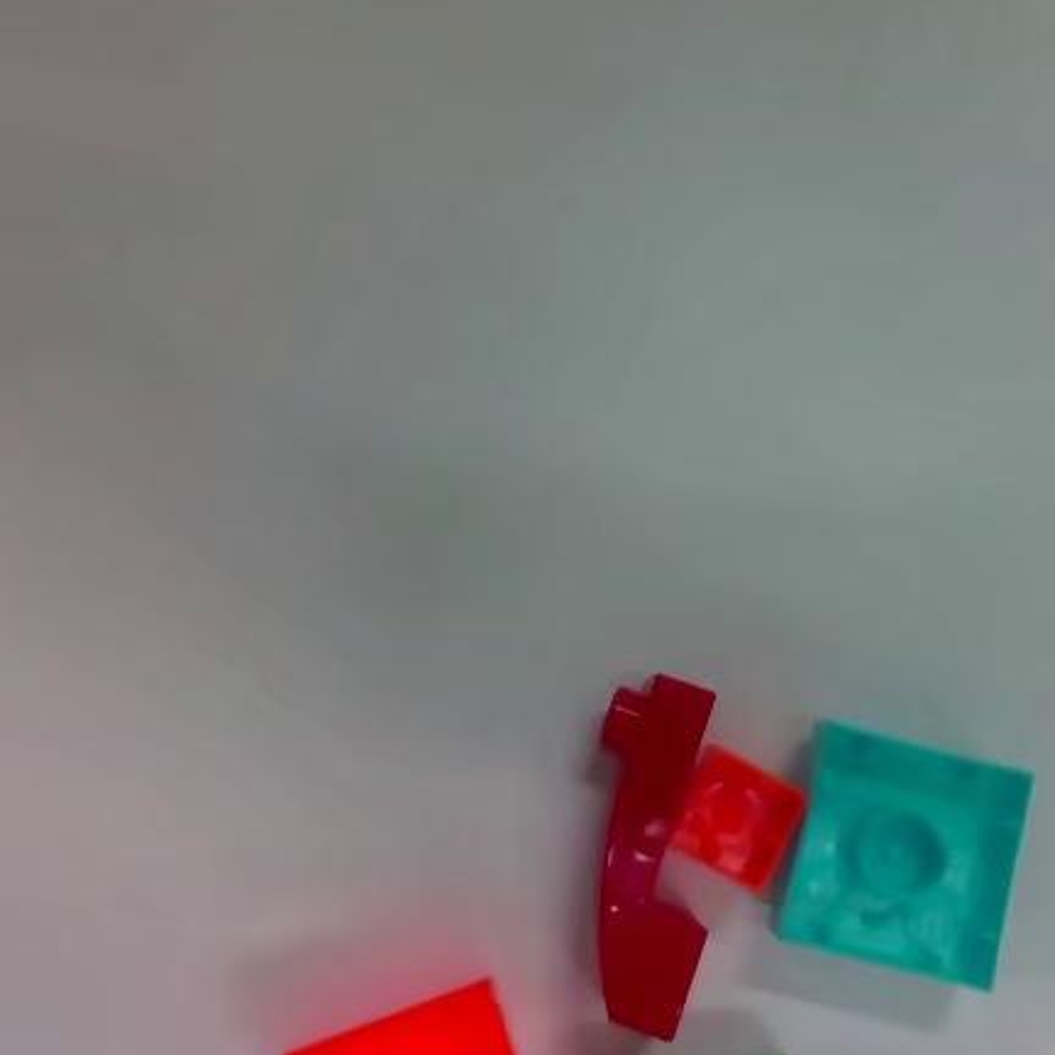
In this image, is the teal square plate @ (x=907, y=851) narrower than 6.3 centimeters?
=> yes
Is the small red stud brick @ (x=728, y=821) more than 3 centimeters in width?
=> no
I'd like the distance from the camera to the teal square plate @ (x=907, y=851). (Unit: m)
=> 0.22 meters
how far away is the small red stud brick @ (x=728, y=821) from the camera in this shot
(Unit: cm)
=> 21 centimeters
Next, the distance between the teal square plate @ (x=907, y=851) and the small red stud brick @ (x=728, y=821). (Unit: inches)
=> 1 inch
